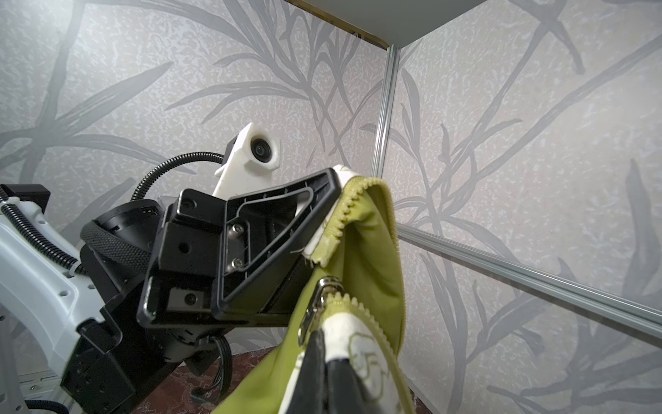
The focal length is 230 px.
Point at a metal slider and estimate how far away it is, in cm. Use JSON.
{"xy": [334, 286], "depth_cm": 10.2}
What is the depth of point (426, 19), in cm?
64.8
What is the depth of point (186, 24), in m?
0.55
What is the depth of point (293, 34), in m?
0.66
